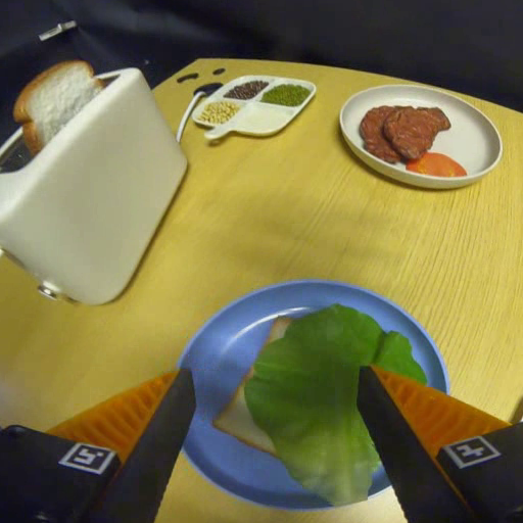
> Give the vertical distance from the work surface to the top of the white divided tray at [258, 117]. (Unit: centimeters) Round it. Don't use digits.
Two centimetres
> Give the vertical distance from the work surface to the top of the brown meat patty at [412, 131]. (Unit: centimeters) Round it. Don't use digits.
Three centimetres
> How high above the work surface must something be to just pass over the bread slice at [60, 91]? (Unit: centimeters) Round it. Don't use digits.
Twenty centimetres
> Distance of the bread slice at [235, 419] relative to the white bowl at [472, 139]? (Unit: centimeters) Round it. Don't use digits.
Forty-three centimetres
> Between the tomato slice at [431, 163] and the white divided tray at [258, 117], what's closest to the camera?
The tomato slice
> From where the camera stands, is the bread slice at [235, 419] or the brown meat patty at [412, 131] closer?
The bread slice
